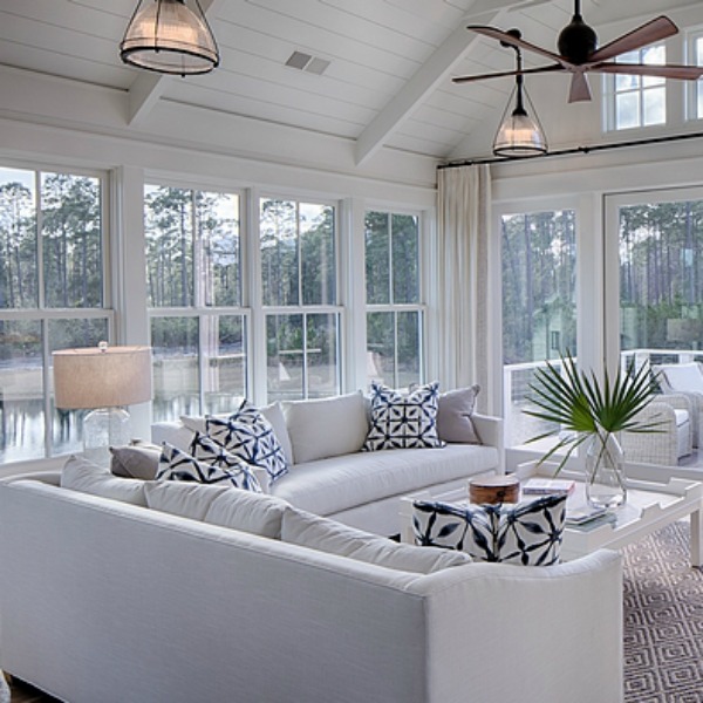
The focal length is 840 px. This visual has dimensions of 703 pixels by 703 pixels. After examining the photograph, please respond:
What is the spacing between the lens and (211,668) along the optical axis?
2.21m

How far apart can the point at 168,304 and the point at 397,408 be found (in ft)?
5.00

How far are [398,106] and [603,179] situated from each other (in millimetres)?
1587

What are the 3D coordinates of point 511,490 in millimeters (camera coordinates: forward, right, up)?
(3914, 746, -648)

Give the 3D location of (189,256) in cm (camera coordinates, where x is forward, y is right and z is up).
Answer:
(513, -99, 58)

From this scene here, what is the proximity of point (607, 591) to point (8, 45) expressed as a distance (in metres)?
3.56

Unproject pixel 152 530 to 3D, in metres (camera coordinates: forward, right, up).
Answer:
(2.41, -0.57, -0.51)

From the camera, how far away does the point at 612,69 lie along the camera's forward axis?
12.0 feet

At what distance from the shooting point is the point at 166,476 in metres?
2.86

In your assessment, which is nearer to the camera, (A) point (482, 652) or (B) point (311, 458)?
(A) point (482, 652)

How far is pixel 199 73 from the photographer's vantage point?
116 inches

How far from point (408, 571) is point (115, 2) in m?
3.19

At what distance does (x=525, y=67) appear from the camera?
6.20 m

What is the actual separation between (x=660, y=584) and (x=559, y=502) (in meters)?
2.12

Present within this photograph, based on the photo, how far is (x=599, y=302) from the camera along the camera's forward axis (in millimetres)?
6176

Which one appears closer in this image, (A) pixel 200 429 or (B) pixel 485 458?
(A) pixel 200 429

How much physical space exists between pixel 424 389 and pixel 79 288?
216 cm

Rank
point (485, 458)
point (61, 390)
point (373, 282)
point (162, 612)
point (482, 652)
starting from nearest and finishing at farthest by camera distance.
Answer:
1. point (482, 652)
2. point (162, 612)
3. point (61, 390)
4. point (485, 458)
5. point (373, 282)

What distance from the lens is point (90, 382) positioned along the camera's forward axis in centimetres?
365

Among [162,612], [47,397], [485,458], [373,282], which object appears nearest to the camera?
[162,612]

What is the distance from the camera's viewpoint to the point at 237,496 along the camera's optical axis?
2498 millimetres

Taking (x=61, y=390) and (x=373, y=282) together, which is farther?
(x=373, y=282)

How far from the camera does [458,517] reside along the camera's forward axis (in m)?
2.22
